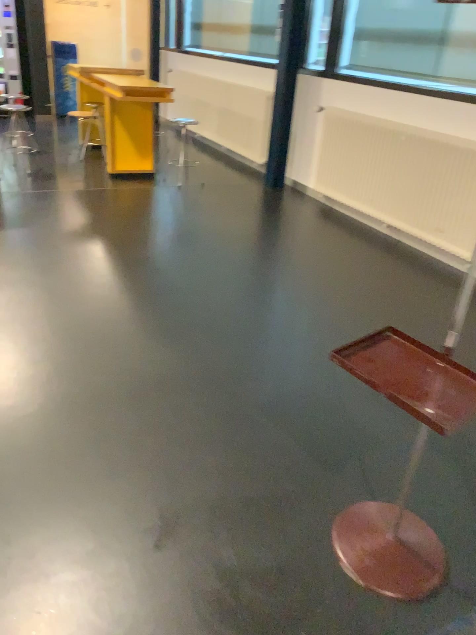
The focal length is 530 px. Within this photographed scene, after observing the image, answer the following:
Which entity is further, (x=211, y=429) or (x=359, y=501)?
(x=211, y=429)

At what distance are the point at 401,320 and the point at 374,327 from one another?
207 mm

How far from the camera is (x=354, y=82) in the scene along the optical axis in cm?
442

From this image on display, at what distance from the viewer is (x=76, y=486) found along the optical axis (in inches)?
68.0

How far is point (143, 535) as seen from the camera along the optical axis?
158cm

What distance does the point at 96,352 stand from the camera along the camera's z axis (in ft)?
8.05

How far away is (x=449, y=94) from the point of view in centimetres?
370

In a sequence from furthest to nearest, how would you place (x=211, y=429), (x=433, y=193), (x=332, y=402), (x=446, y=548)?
1. (x=433, y=193)
2. (x=332, y=402)
3. (x=211, y=429)
4. (x=446, y=548)

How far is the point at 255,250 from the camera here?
379 centimetres

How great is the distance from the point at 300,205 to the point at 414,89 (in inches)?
54.3

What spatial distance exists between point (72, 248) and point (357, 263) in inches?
77.9

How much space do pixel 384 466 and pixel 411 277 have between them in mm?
1937

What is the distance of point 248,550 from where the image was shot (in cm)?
156

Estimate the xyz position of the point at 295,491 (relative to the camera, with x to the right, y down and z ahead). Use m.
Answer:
(0.20, 0.61, 1.78)

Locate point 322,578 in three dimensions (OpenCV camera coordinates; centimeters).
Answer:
(24, 76, 150)

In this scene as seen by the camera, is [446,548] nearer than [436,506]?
Yes

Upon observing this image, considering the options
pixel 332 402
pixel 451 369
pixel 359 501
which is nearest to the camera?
pixel 451 369

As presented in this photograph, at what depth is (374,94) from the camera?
4277 millimetres

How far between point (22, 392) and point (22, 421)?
0.19m

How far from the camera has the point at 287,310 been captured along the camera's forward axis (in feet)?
9.77

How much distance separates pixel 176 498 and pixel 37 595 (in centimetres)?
48

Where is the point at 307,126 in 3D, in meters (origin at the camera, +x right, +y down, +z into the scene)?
(0.67, -1.74, 4.99)
